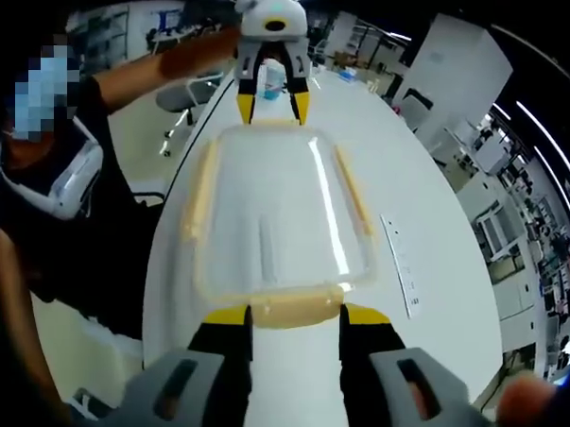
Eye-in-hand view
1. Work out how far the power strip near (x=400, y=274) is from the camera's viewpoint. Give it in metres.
Roughly 0.427 m
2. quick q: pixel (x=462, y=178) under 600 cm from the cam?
Yes
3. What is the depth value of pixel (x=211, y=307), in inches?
Roughly 12.3 in
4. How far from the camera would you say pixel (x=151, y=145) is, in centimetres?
Roughly 154.5 cm
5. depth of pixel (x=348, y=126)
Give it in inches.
Roughly 31.9 in
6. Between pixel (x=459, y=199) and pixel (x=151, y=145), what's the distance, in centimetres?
Roughly 335.3 cm
